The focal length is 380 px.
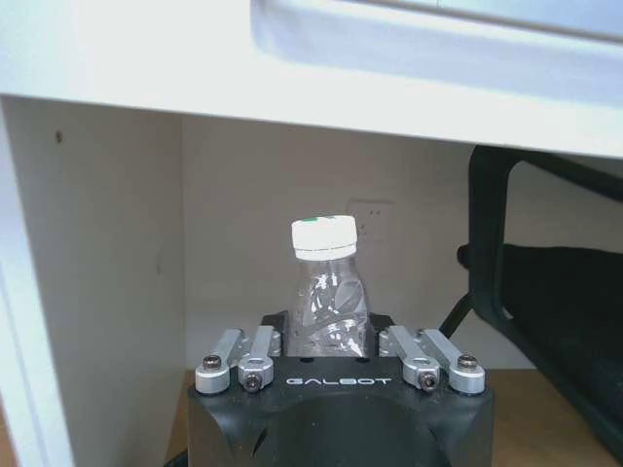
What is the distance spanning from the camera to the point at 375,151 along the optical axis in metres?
0.678

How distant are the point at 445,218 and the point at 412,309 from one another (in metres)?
0.202

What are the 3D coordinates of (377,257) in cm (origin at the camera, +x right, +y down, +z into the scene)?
(13.3, 4.1, 73.9)

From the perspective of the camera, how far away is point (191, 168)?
623mm

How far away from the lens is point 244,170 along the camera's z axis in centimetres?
64.6

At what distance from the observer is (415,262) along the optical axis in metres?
0.761

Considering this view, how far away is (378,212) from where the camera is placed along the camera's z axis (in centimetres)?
71.2

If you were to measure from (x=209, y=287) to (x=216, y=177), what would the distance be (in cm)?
20.8

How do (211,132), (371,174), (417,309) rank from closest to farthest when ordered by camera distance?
(211,132) → (371,174) → (417,309)

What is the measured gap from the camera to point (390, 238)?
28.98 inches

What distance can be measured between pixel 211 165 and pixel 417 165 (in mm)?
367

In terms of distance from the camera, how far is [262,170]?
651 millimetres

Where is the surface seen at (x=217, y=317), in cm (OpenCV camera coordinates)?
(-17.2, 15.5, 72.1)

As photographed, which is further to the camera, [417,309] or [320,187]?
[417,309]

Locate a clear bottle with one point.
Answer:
[324,292]

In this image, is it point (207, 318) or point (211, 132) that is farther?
point (207, 318)

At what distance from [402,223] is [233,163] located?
334 millimetres

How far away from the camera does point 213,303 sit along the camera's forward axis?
718 mm
